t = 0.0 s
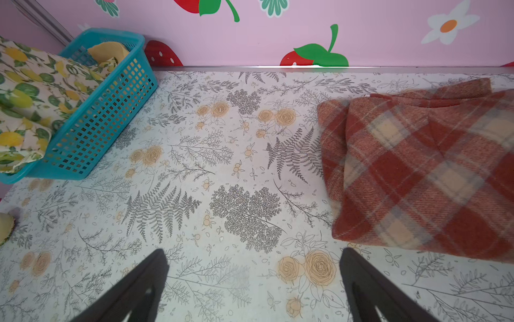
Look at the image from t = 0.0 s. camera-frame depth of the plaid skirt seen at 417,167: 0.233 m
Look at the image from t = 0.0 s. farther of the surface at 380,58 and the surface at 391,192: the surface at 380,58
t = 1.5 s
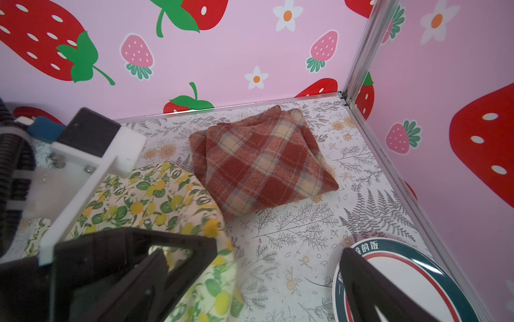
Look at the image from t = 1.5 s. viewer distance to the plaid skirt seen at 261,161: 0.364 m
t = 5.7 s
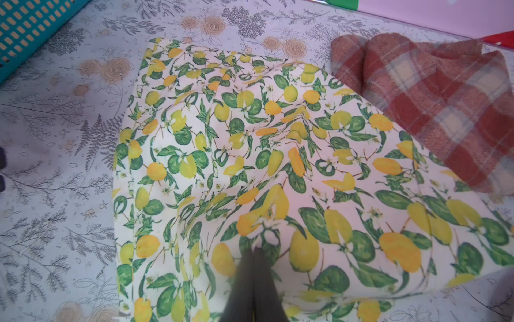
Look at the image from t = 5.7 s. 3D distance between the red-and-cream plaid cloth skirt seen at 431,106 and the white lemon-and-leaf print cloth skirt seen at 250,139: 0.257 m
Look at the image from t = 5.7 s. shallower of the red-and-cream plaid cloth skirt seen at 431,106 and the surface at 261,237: the surface at 261,237
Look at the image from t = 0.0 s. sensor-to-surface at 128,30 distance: 0.473 m
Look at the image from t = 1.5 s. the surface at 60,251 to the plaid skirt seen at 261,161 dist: 0.304 m
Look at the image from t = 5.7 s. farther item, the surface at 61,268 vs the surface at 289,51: the surface at 289,51
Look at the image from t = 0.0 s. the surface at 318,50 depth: 0.383 m
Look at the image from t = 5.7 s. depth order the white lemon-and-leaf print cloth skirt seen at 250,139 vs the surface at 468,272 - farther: the white lemon-and-leaf print cloth skirt seen at 250,139
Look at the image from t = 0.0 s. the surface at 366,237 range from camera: 0.210 m
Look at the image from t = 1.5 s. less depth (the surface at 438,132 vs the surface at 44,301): the surface at 44,301
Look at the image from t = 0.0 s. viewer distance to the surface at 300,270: 0.242 m
